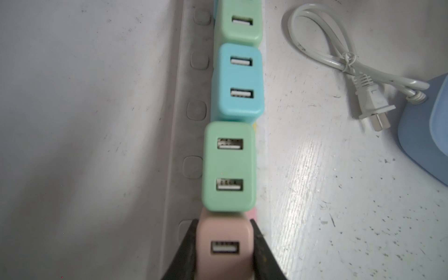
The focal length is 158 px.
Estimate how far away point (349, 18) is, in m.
0.198
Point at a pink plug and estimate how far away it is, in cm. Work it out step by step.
Pixel: (224, 247)
Edge pixels: (196, 244), (253, 244)
Span in the image = 253 - 196 = 57 px
True span ≈ 2.5 cm
Depth = focal length × true span / span in the image = 158 × 2.5 / 57 = 6.9 cm
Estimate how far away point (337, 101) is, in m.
0.174
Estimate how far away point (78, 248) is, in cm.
12.7
